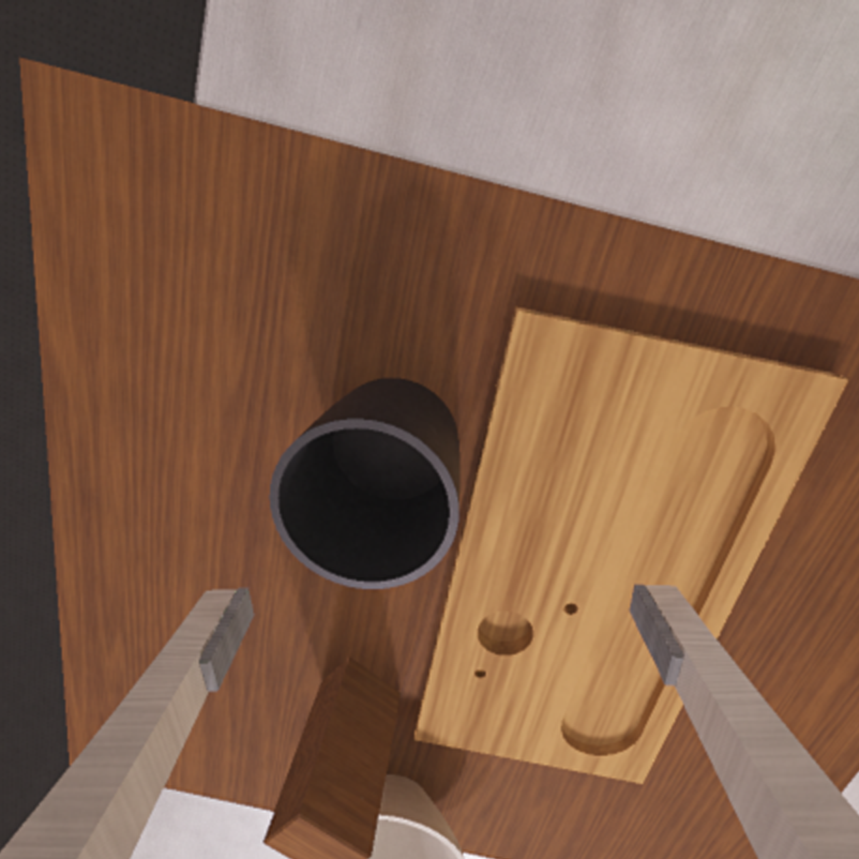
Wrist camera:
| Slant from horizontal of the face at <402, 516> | 87 degrees |
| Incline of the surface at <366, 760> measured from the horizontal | 90 degrees |
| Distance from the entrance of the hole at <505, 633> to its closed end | 9 millimetres |
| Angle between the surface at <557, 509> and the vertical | 90 degrees |
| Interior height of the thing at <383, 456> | 52 millimetres |
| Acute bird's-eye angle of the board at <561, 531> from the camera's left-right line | 80 degrees |
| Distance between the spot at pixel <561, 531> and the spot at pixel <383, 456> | 76 millimetres |
